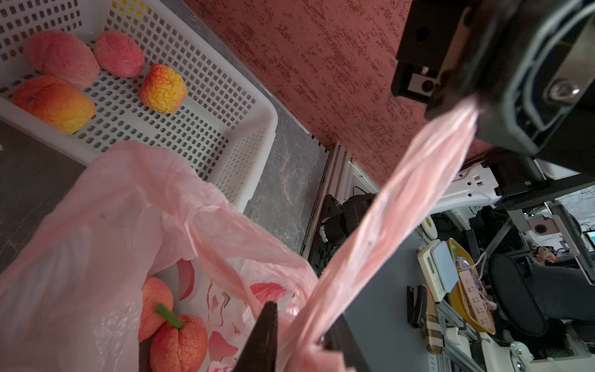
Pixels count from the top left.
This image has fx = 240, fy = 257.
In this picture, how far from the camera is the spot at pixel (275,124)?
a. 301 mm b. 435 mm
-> b. 435 mm
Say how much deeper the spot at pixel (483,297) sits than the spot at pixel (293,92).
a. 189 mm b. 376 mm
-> b. 376 mm
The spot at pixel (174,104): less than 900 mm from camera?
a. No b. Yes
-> b. Yes
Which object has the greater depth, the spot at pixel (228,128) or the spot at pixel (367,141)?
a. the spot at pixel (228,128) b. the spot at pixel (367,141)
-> b. the spot at pixel (367,141)
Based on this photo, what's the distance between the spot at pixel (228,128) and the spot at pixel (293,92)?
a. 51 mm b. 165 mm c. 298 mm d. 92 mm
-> c. 298 mm
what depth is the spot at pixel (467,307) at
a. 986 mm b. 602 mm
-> a. 986 mm
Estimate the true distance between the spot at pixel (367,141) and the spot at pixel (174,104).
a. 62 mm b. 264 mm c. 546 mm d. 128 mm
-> c. 546 mm
